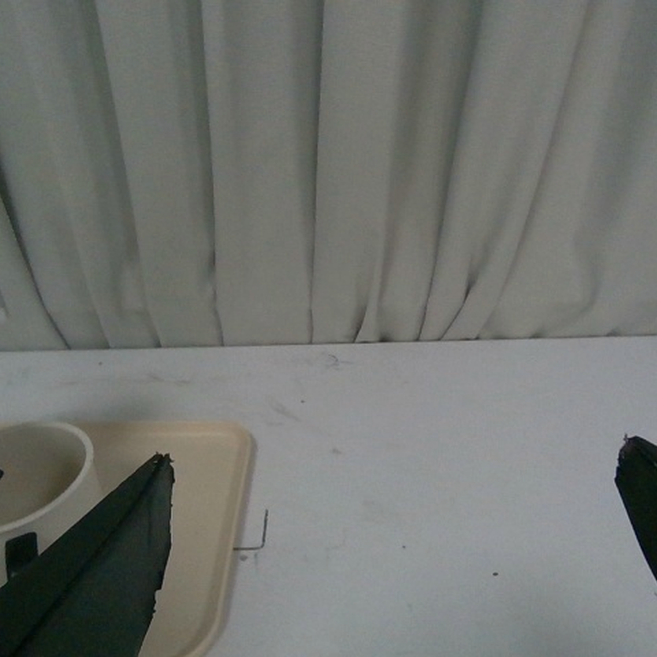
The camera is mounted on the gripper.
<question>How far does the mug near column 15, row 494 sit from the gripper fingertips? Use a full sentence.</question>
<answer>The Euclidean distance from the gripper fingertips to the mug near column 15, row 494 is 380 mm.</answer>
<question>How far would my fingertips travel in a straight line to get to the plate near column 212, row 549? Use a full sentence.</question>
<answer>From the end effector fingertips to the plate near column 212, row 549 it is 325 mm.</answer>
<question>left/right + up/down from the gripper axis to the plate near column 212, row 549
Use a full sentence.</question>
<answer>In the end effector's frame, pointing the fingers straight at the plate near column 212, row 549 calls for a shift of 91 mm left and 255 mm down.</answer>
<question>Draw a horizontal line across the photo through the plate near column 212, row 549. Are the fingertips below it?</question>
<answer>No.</answer>
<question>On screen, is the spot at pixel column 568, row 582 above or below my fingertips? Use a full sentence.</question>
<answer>The spot at pixel column 568, row 582 appears below the fingertips in the 2D image.</answer>
